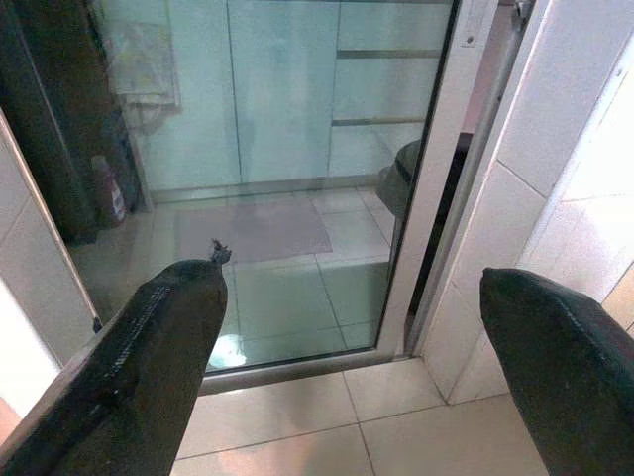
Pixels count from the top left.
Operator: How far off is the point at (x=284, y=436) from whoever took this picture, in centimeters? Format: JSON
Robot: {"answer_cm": 90.3}
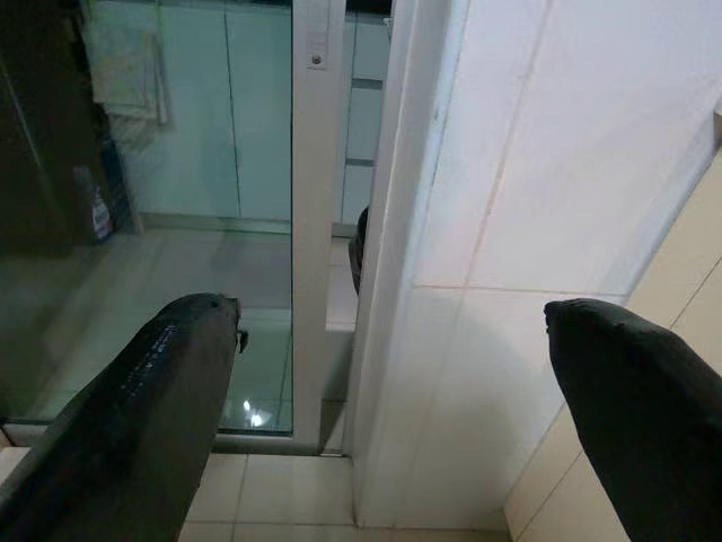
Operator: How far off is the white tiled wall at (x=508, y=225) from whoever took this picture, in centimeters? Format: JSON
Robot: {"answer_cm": 46.2}
